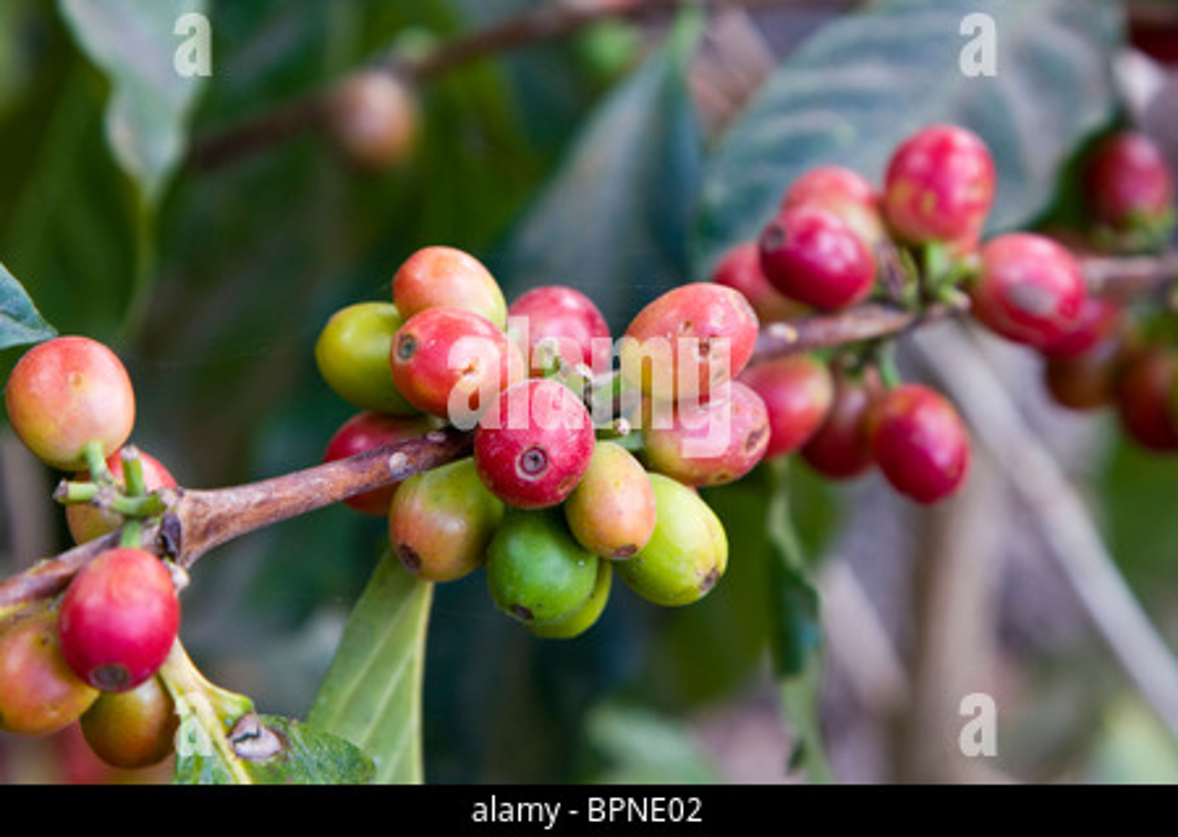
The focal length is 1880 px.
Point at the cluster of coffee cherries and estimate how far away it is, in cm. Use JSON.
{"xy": [551, 435], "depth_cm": 18.6}
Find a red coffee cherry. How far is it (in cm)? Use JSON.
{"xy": [119, 618], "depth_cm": 17.7}
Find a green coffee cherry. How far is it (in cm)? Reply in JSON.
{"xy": [679, 547], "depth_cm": 19.7}
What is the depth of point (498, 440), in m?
0.187
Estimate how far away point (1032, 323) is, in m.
0.238
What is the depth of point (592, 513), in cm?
19.1
